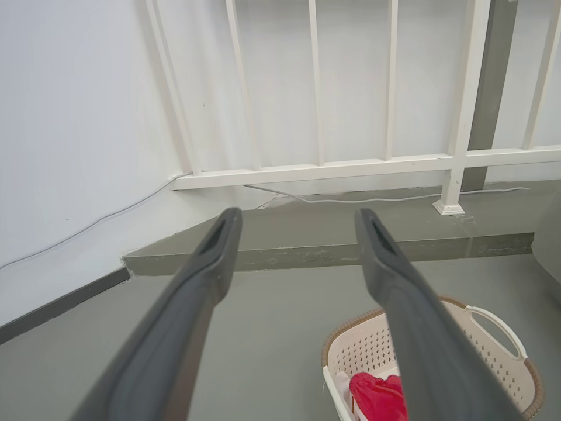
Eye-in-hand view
Looking through the camera, point (168,162) is about 34.1 inches away.
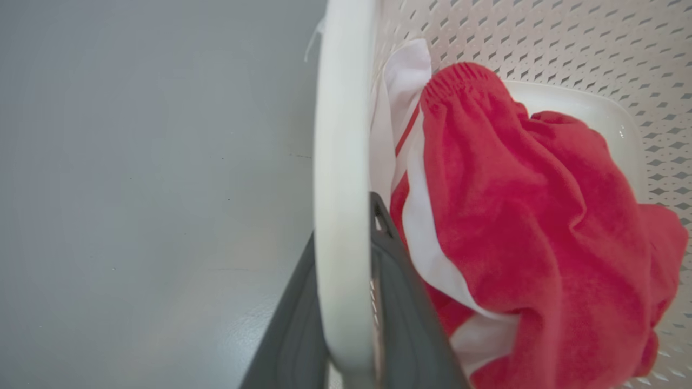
Looking through the camera, point (131,316) is about 7.6 inches away.
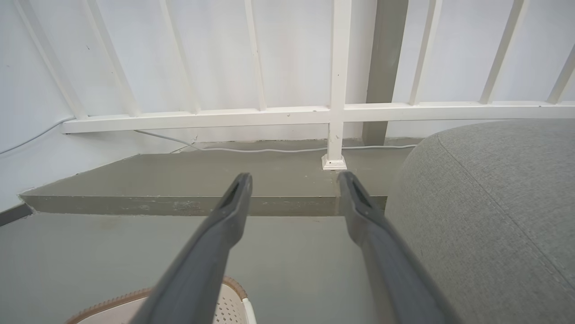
Looking through the camera, the raised grey concrete step at (179,179) is about 27.0 inches away.
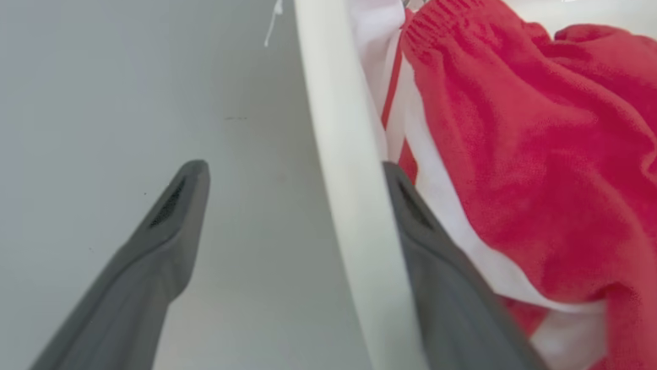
Looking through the camera, point (209,27) is about 9.2 inches away.
